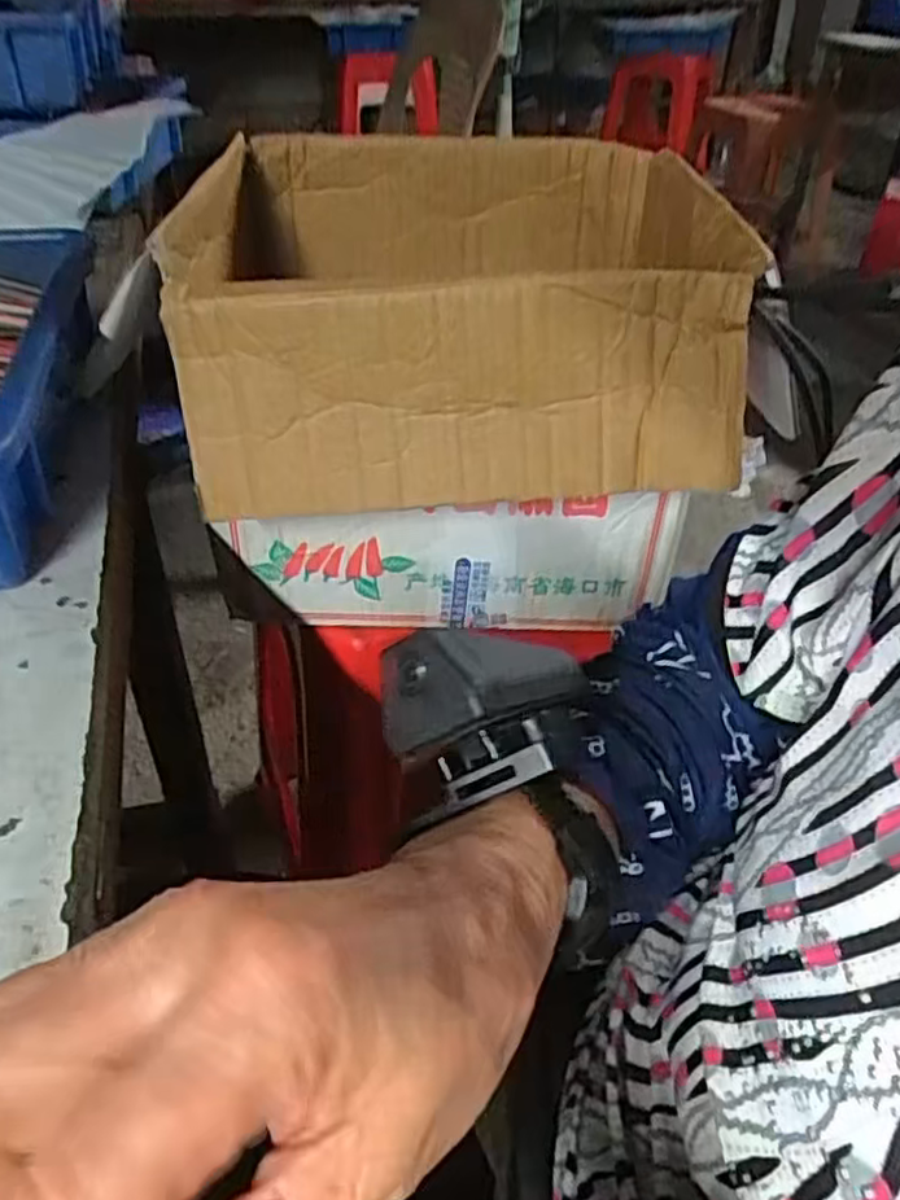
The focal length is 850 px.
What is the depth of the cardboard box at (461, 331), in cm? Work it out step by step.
Opposite edges: (159, 300), (770, 261)
Physical span ≈ 38.0 cm
Span in pixels = √((770 − 159)² + (300 − 261)²) = 612 px
Depth = focal length × physical span ÷ span in pixels = 850 × 38.0 ÷ 612 = 52.8 cm
